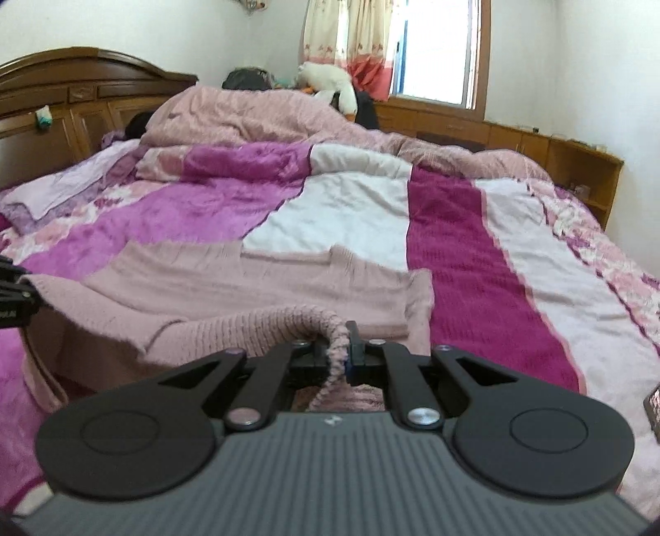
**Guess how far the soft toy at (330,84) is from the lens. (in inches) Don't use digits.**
Eighty-six inches.

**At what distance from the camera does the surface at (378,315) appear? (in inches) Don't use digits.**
Thirteen inches.

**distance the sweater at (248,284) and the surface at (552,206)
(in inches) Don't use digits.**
Thirty-one inches.

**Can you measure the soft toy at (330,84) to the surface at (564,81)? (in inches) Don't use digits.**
Eighty-four inches.

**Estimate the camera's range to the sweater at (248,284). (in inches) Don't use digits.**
Fourteen inches.

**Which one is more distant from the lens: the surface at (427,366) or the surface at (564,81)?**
The surface at (564,81).

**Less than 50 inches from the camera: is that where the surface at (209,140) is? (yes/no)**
Yes.

